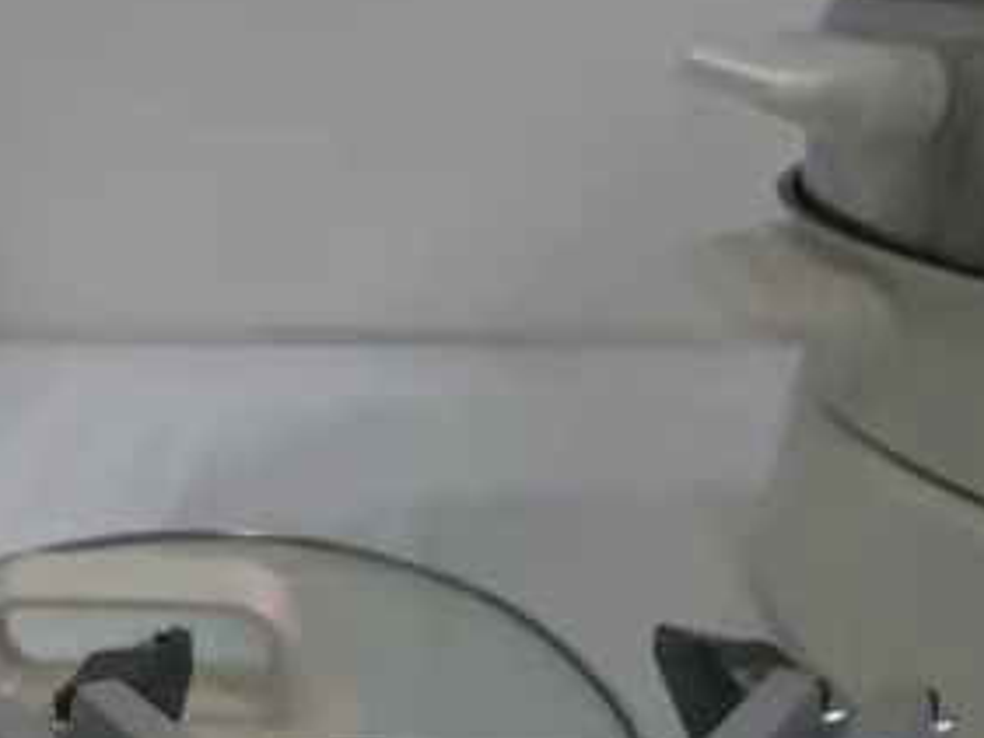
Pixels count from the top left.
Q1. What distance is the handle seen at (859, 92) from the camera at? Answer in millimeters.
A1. 284

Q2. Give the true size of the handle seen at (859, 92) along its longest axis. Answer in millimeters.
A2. 69

